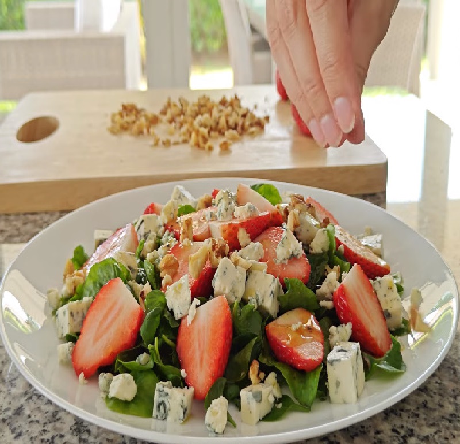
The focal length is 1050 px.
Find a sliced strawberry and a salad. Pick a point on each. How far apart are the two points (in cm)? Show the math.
Sliced strawberry: at (206, 345), depth ≈ 53.1 cm
Salad: at (232, 310), depth ≈ 54.9 cm
Difference across the image ≈ 2.1 cm
Depth difference = 54.9 − 53.1 = 1.8 cm
Straight-line distance = √(difference across the image² + depth difference²) = √(2.1² + 1.8²) = 2.8 cm
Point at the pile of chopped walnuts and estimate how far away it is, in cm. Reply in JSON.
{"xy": [191, 122], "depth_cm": 92.2}
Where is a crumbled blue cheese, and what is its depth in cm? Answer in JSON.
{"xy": [345, 373], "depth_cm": 52.0}
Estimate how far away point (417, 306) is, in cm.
59.2
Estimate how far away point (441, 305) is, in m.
0.580
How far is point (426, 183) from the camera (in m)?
0.859
